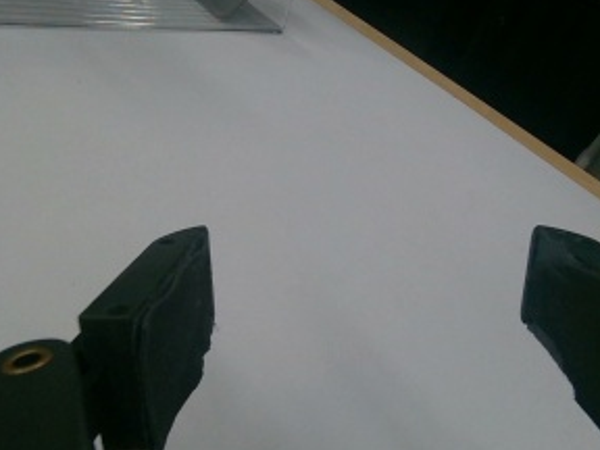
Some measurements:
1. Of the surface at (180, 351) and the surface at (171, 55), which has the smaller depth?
The surface at (180, 351)
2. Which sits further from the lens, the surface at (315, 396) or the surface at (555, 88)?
The surface at (555, 88)
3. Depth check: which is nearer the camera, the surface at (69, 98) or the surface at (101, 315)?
The surface at (101, 315)
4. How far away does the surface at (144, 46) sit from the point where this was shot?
About 33.8 centimetres
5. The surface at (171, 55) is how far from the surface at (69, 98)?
About 9.9 centimetres
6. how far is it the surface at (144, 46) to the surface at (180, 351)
About 31.6 centimetres
